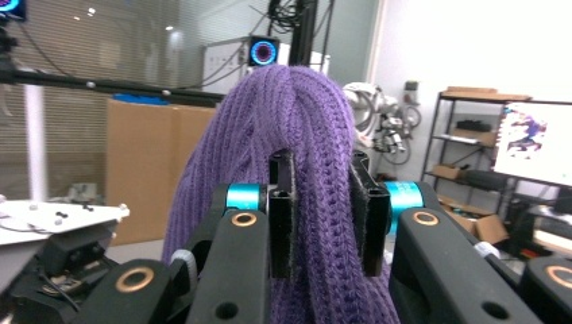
Camera distance of pixel (370, 184)? (Unit: metres)
Answer: approximately 0.09 meters
how far away is pixel (283, 222) from the camera in this shot
(Unit: metres)
Answer: approximately 0.08 meters
Is pixel (412, 62) less than 6 meters away from where the picture was taken? Return a boolean.
Answer: true
What depth does the camera see pixel (74, 157) at? (Unit: metres)
Answer: approximately 2.13 meters
